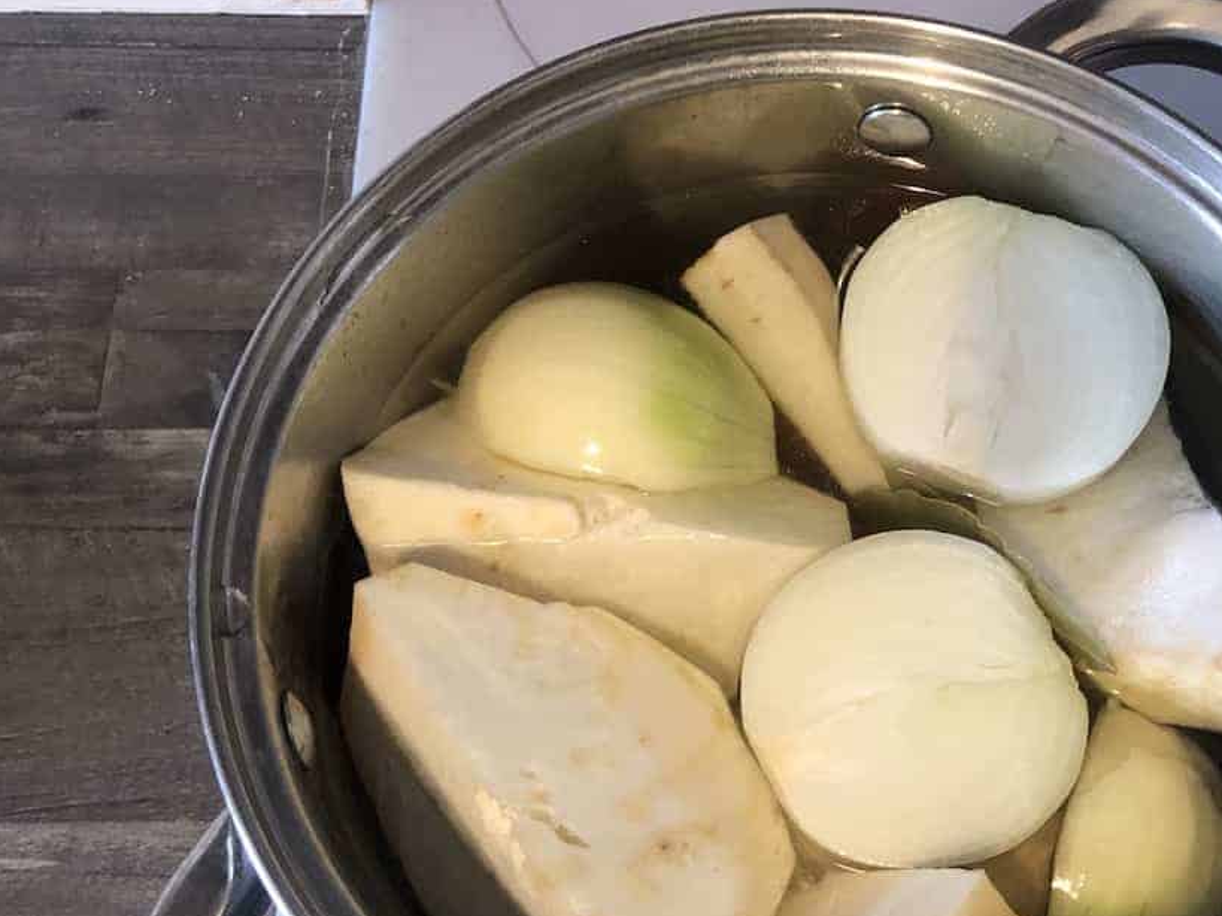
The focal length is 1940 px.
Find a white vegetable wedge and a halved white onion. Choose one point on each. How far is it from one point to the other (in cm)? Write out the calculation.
White vegetable wedge: at (566, 812), depth ≈ 39.1 cm
Halved white onion: at (913, 703), depth ≈ 40.0 cm
Difference in the image plane ≈ 7.3 cm
Depth difference = 40.0 - 39.1 = 0.9 cm
Distance = √(difference in the image plane² + depth difference²) = √(7.3² + 0.9²) = 7.4 cm
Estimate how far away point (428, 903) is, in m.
0.406
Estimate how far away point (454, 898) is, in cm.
40.2
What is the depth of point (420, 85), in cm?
51.6
